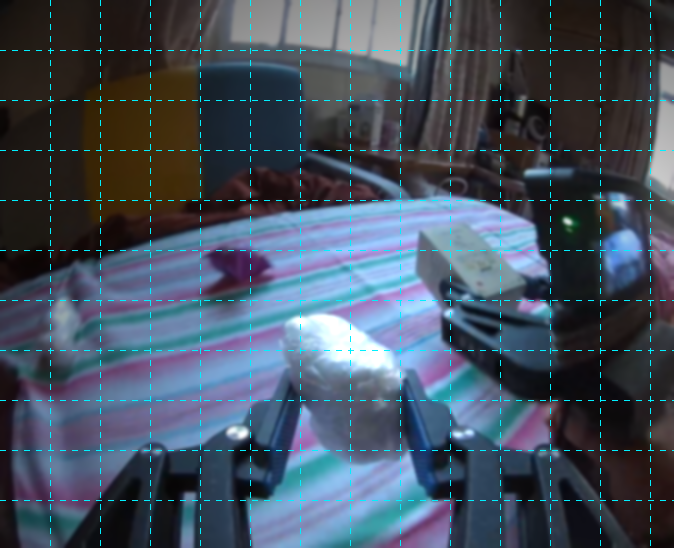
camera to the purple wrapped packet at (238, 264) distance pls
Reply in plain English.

From where the picture was taken, the purple wrapped packet at (238, 264) is about 274 mm away.

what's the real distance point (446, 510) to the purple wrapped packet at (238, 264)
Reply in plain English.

The straight-line distance between point (446, 510) and the purple wrapped packet at (238, 264) is 260 mm.

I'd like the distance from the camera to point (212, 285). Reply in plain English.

The depth at point (212, 285) is 282 mm.

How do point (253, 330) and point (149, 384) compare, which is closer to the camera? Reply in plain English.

Depth-wise, of point (253, 330) and point (149, 384), the nearer is point (149, 384).

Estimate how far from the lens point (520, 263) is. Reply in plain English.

Point (520, 263) lies at roughly 403 mm from the camera.

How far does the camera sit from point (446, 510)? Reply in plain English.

Relative to the camera, point (446, 510) sits at a depth of 112 mm.

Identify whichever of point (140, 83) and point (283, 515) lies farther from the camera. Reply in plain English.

For point (140, 83) versus point (283, 515), the deeper object is point (140, 83).

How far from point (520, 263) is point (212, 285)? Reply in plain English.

From point (212, 285) to point (520, 263) it is 434 mm.

